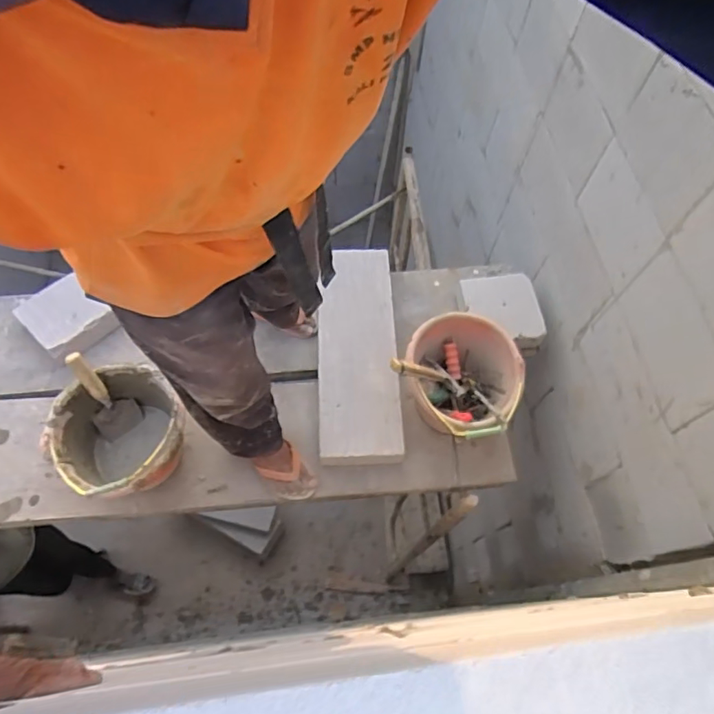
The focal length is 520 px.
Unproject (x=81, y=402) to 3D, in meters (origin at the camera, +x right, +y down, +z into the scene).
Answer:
(-0.653, 0.107, 1.232)

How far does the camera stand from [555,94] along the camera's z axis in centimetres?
140.6

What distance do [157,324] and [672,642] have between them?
22.81 inches

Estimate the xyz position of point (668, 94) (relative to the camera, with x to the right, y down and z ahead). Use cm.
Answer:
(58.9, -49.6, 98.3)

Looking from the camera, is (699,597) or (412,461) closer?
(699,597)

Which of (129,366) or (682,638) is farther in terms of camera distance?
(129,366)

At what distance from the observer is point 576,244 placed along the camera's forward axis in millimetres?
1351

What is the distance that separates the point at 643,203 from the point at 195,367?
94.4 cm

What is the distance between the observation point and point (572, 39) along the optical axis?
4.280 feet

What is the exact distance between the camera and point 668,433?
41.87 inches

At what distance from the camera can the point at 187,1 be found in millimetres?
180

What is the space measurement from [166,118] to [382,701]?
1.035 feet

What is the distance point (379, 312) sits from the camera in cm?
144.7

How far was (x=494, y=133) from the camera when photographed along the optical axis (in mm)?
1865

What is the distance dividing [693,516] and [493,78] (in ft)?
5.05

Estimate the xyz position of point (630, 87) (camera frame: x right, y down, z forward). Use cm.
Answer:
(57.4, -56.7, 109.1)

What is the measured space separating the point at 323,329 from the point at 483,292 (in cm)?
47.6

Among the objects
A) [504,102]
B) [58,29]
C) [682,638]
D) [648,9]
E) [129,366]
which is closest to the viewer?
[58,29]

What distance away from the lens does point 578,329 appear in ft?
4.55

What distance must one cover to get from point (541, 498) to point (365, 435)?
2.603 feet

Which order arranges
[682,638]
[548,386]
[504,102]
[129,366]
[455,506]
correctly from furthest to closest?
[504,102]
[548,386]
[455,506]
[129,366]
[682,638]

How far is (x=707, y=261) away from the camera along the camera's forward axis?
2.992 ft

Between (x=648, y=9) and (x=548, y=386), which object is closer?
(x=648, y=9)
